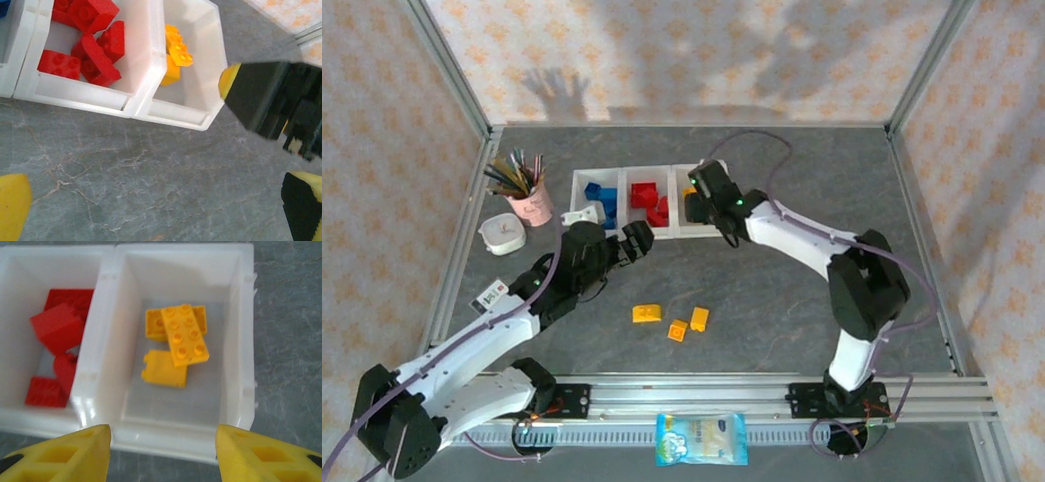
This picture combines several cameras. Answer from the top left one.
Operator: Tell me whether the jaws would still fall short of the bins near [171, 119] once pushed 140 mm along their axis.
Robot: Yes.
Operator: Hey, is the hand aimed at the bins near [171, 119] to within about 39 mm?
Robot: No.
